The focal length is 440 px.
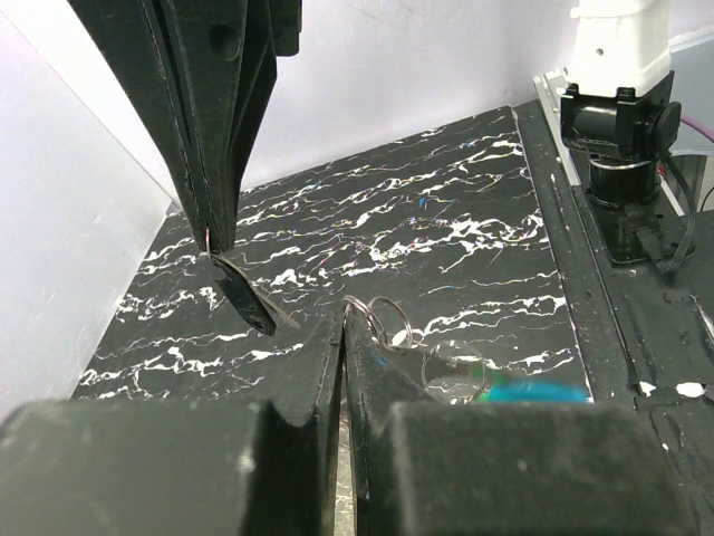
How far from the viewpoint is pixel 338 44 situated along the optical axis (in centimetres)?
65.8

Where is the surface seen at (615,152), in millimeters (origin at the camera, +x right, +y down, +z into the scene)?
(243, -108, 394)

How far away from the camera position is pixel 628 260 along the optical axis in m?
0.425

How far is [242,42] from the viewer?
115mm

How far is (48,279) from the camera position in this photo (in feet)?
2.217

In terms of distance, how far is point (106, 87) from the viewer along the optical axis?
0.764 metres

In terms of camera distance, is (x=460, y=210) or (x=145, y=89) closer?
(x=145, y=89)

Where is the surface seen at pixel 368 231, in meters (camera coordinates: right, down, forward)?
(0.028, -0.056, 0.620)

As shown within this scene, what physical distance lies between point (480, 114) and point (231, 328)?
503 millimetres

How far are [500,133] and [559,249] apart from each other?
0.240 metres

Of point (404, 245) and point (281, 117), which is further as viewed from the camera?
point (281, 117)

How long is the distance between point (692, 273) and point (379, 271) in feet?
1.051

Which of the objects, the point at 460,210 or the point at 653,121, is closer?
the point at 653,121

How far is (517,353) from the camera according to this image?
416mm

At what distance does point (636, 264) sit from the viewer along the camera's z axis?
1.393 feet

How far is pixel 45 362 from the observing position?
2.129ft

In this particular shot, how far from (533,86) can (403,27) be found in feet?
0.749

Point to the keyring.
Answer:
[382, 319]
